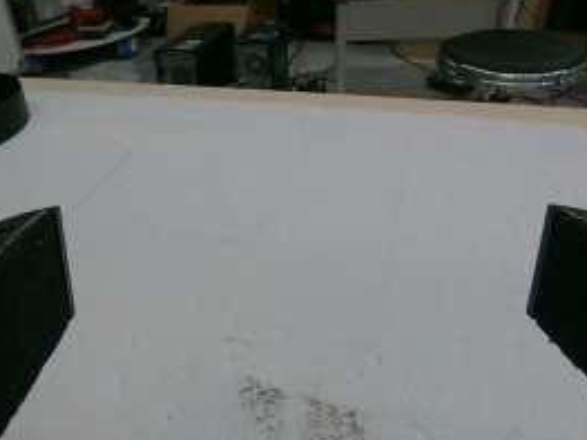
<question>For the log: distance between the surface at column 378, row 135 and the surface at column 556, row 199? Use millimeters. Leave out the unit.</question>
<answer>130</answer>
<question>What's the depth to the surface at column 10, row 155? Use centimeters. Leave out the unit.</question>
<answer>37.1</answer>
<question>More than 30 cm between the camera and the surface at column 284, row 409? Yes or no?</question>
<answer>no</answer>
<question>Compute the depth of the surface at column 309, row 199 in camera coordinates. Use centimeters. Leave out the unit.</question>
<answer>30.7</answer>
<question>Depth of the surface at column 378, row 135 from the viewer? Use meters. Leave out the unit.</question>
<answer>0.378</answer>
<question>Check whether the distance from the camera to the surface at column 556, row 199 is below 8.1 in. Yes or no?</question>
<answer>no</answer>
